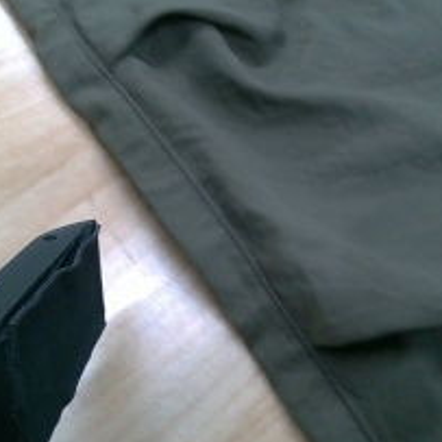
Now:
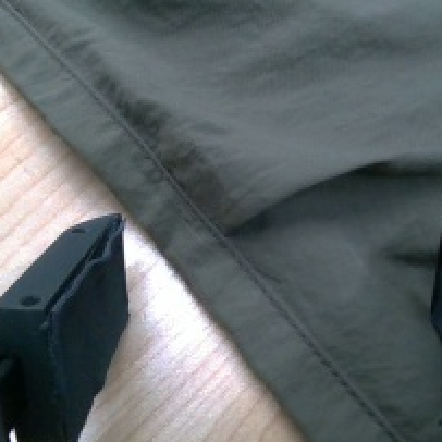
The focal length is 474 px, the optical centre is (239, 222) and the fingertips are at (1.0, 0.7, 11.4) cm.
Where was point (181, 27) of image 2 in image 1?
[276, 122]
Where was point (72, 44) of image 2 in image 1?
[182, 139]
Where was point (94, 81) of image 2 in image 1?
[200, 178]
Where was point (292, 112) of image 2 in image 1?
[374, 218]
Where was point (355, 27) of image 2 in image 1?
[439, 142]
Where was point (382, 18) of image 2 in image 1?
out of view
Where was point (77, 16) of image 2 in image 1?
[186, 108]
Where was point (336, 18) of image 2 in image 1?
[422, 133]
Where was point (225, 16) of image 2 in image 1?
[318, 117]
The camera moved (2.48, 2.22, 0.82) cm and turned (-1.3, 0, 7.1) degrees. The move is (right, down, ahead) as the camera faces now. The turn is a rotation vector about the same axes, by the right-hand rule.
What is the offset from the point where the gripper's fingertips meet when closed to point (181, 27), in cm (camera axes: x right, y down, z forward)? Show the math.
Same point in image 1: (276, 122)
Lens distortion: small
Corrected for the turn = (276, 122) rotated by (1.3, 0, -7.1) degrees = (263, 107)
Shift in x = 263 − 181 = 82 px
Pixels from centre = 263 − 239 = 24 px
Depth = (focal length × move right − pixels from centre × move ahead) ÷ shift = (474 × 2.48 − 24 × 0.82) ÷ 82 = (1175.52 − 19.68) ÷ 82 = 1155.84 ÷ 82 = 14.1 cm
Right of the camera = (x − centre x) × depth ÷ focal length = (181 − 239) × 14.1 ÷ 474 = -1.7 cm
Down from the camera = (y − centre y) × depth ÷ focal length = (27 − 222) × 14.1 ÷ 474 = -5.8 cm
Offset = (right, down, depth) − fingertips = (-1.7, -5.8, 14.1) − (1.0, 0.7, 11.4) = (-2.7, -6.5, 2.7) cm
Would closing now pinch that exact spot? no
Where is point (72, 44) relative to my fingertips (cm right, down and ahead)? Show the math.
Same point in image 1: (182, 139)
Lens distortion: small
Corrected for the turn = (182, 139) rotated by (1.3, 0, -7.1) degrees = (171, 136)
Shift in x = 171 − 72 = 99 px
Pixels from centre = 171 − 239 = -68 px
Depth = (focal length × move right − pixels from centre × move ahead) ÷ shift = (474 × 2.48 − (-68) × 0.82) ÷ 99 = (1175.52 − (-55.76)) ÷ 99 = 1231.28 ÷ 99 = 12.4 cm
Right of the camera = (x − centre x) × depth ÷ focal length = (72 − 239) × 12.4 ÷ 474 = -4.4 cm
Down from the camera = (y − centre y) × depth ÷ focal length = (44 − 222) × 12.4 ÷ 474 = -4.7 cm
Offset = (right, down, depth) − fingertips = (-4.4, -4.7, 12.4) − (1.0, 0.7, 11.4) = (-5.4, -5.4, 1.0) cm
Would closing now pinch that exact spot? no
